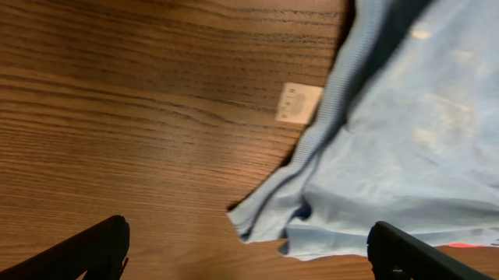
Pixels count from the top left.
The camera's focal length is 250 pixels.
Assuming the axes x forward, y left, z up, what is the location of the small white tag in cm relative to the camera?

(15.5, -3.0, 2.7)

